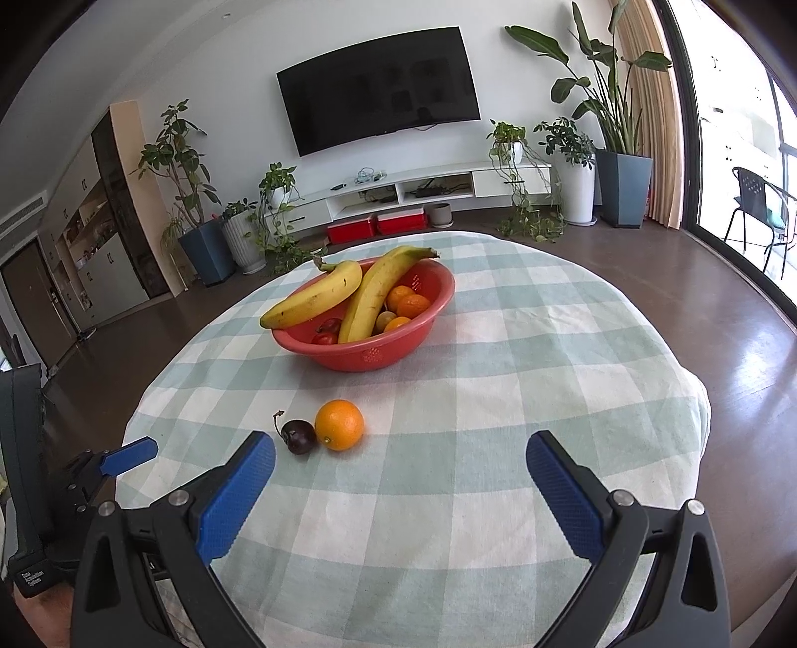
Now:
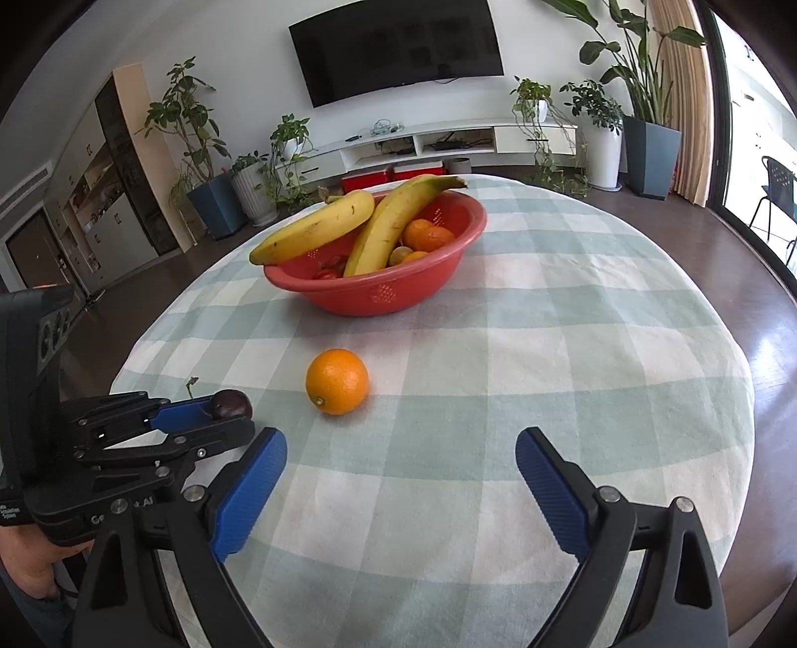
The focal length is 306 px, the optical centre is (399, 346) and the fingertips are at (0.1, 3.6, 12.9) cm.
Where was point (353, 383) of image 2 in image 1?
[352, 426]
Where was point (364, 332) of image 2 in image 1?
[358, 385]
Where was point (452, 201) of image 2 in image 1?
[427, 268]
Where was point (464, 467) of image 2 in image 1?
[440, 485]
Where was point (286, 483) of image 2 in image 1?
[301, 504]
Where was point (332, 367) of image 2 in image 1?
[335, 414]
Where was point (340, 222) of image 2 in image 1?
[335, 293]
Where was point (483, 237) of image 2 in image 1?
[455, 297]
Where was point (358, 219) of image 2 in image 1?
[349, 289]
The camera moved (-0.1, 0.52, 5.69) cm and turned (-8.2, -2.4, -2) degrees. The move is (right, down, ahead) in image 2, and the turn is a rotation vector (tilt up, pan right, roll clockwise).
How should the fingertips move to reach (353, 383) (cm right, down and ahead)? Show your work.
Same point in image 1: (352, 426)
Lens distortion: too large to triangulate
Depth by eye ≈ 17.2 cm
Right of the camera = (x - centre x) * depth / focal length = (353 - 399) * 17.2 / 306 = -2.6 cm
Down from the camera = (y - centre y) * depth / focal length = (383 - 346) * 17.2 / 306 = 2.1 cm
From the fingertips = (right, down, depth) - fingertips = (-2.6, 2.1, 17.2) - (0.1, 3.6, 12.9) = (-2.7, -1.5, 4.3) cm
Between the fingers? no
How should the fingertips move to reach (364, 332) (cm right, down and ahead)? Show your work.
Same point in image 1: (358, 385)
Lens distortion: small
Without the rotation = (358, 385) rotated by (8.2, 2.4, 2) degrees = (371, 340)
Shift in y = 340 - 332 = 8 px, too small to triangulate
Depth by eye ≈ 23.7 cm
Right of the camera = (x - centre x) * depth / focal length = (364 - 399) * 23.7 / 306 = -2.7 cm
Down from the camera = (y - centre y) * depth / focal length = (332 - 346) * 23.7 / 306 = -1.1 cm
From the fingertips = (right, down, depth) - fingertips = (-2.7, -1.1, 23.7) - (0.1, 3.6, 12.9) = (-2.8, -4.7, 10.8) cm
Between the fingers? no
